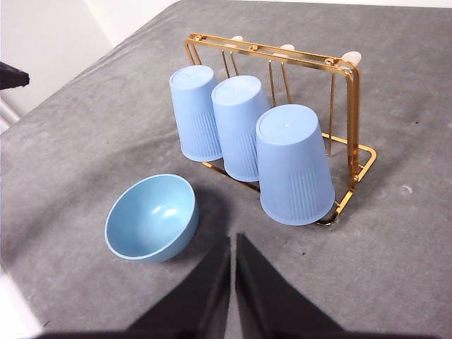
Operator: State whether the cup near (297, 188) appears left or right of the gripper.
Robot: right
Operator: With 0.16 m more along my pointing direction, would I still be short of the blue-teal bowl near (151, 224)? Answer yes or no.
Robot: yes
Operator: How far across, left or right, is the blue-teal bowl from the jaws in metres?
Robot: left by 0.110 m
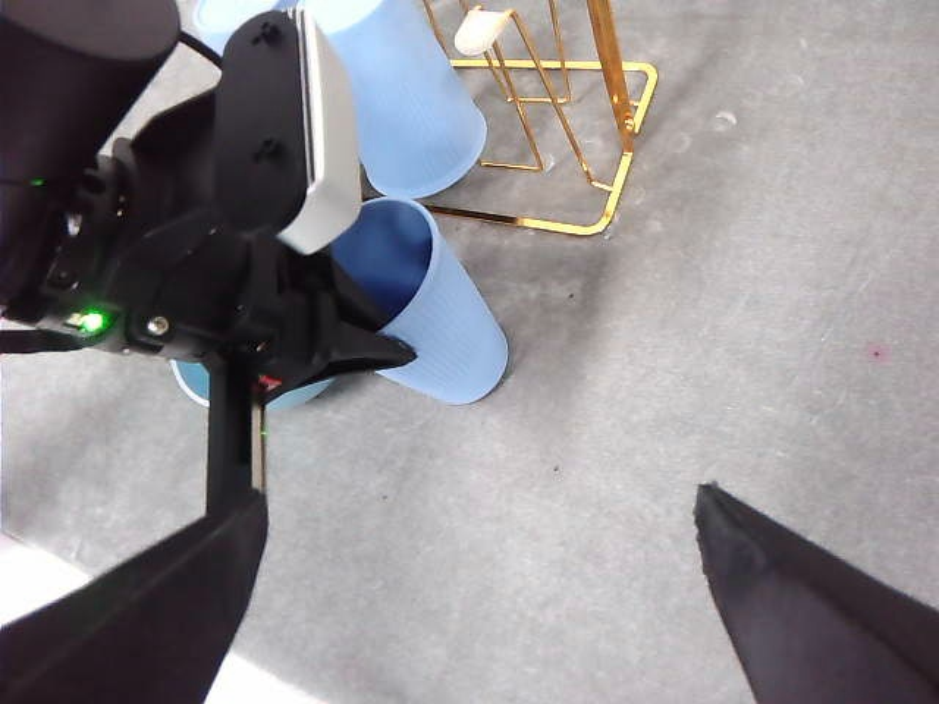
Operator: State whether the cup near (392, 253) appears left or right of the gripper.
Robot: left
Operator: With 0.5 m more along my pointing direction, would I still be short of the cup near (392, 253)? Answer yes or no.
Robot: no
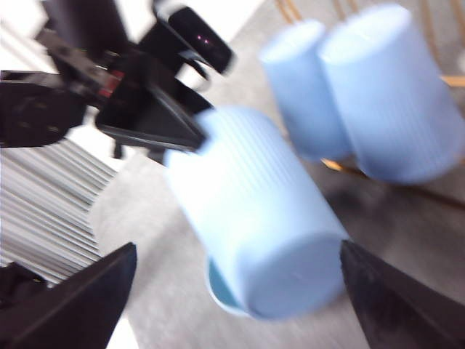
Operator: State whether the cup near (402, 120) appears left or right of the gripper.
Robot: right
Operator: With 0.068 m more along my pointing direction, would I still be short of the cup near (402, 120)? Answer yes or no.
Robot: yes
